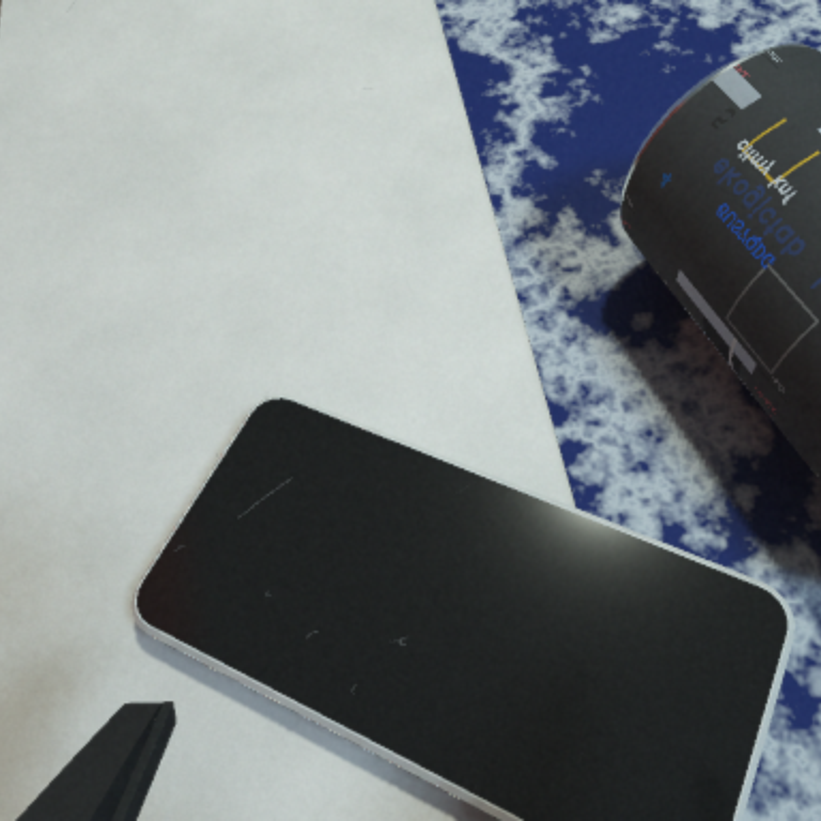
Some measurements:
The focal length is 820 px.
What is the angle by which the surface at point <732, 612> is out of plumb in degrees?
90 degrees
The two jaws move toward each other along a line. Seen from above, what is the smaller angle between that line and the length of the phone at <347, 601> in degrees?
26 degrees
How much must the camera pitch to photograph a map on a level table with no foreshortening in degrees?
30 degrees
